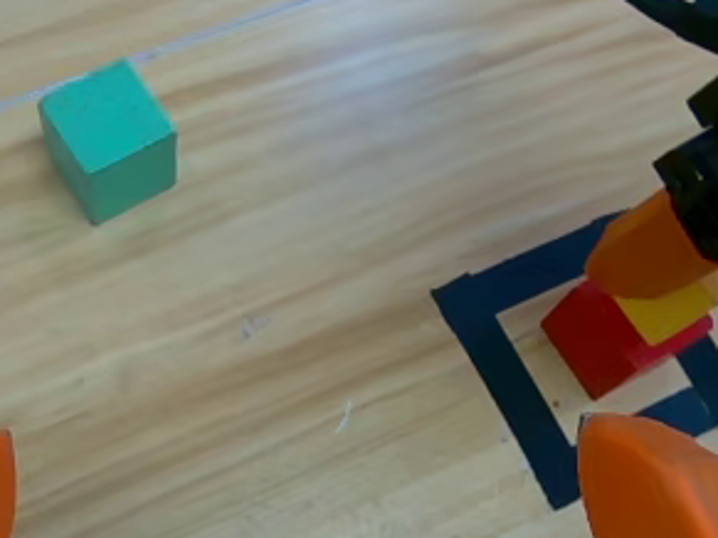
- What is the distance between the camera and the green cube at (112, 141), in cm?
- 37.5 centimetres or so.
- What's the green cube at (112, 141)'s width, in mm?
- 52 millimetres, roughly.
